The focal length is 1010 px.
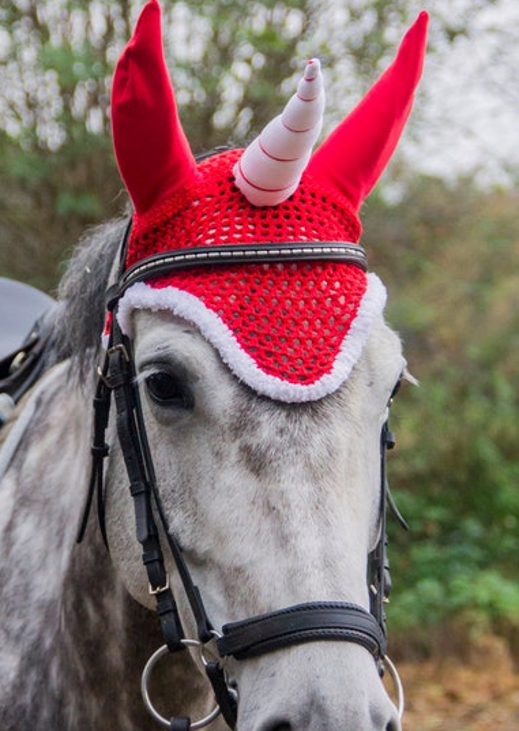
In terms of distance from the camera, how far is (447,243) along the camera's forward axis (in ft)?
30.6

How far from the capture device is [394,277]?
8.95 metres

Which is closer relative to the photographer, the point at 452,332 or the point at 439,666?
the point at 439,666

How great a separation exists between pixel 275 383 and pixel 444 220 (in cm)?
772

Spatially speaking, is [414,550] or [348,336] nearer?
[348,336]

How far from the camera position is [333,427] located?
62.2 inches

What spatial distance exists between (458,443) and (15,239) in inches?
160

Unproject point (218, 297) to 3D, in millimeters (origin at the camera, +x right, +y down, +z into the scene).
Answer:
(-67, -111, 1669)

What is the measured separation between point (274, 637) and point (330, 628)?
3.3 inches

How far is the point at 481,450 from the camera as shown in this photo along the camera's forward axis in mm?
8551

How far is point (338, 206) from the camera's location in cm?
187

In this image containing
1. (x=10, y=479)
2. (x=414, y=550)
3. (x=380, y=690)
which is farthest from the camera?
(x=414, y=550)

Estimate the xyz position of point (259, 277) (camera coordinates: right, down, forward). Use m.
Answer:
(0.00, -0.15, 1.68)

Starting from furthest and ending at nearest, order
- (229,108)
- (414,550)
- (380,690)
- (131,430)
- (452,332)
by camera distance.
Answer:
(452,332) → (414,550) → (229,108) → (131,430) → (380,690)

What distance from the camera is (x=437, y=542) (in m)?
8.18

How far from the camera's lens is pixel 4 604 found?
2164 millimetres

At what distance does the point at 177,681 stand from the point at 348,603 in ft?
1.98

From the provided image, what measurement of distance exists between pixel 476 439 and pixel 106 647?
7.07 metres

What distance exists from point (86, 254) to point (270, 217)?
57 centimetres

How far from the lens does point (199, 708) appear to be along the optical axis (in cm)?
198

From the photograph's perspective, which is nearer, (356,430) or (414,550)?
(356,430)

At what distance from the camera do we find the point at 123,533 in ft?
5.94

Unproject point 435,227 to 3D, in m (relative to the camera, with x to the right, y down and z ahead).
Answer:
(1.55, -1.22, 8.94)
